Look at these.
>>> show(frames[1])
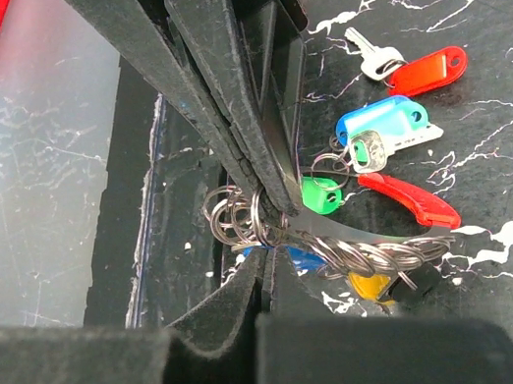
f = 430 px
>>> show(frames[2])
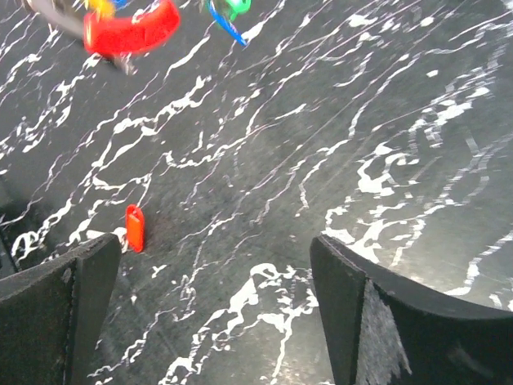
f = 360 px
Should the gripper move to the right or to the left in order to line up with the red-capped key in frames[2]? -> Left
